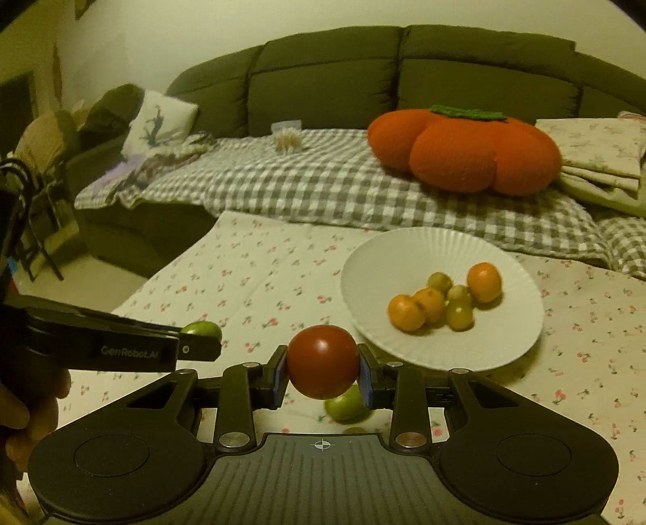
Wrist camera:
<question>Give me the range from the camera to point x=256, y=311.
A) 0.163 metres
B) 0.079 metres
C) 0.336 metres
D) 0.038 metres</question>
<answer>C) 0.336 metres</answer>
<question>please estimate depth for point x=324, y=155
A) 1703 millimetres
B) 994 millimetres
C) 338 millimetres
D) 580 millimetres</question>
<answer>D) 580 millimetres</answer>
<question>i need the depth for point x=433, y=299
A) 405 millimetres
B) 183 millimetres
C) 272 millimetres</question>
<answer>C) 272 millimetres</answer>
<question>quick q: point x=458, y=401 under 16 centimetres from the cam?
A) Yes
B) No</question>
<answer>A) Yes</answer>
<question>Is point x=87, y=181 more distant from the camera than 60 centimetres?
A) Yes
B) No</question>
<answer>A) Yes</answer>
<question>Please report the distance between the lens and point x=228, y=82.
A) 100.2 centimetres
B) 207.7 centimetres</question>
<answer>A) 100.2 centimetres</answer>
